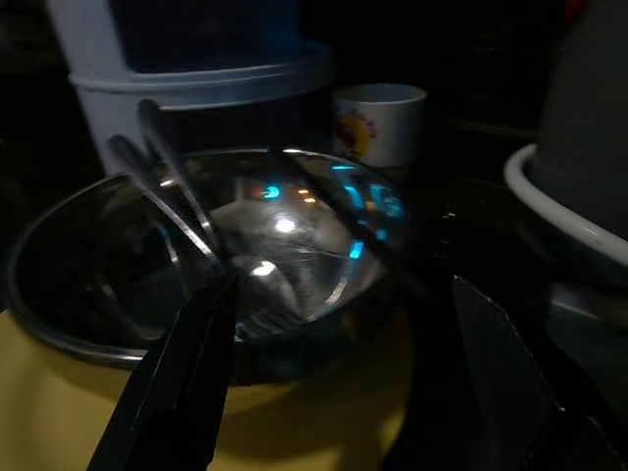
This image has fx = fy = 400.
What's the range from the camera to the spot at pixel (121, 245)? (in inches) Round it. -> Around 8 in.
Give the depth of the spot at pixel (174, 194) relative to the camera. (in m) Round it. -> Its depth is about 0.21 m.
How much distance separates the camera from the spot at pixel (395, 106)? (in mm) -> That's 332 mm.
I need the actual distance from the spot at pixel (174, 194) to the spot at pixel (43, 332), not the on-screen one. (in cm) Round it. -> roughly 10 cm
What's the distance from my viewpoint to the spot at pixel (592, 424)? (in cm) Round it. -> 6 cm or so.
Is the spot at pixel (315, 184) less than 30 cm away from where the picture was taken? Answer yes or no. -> Yes
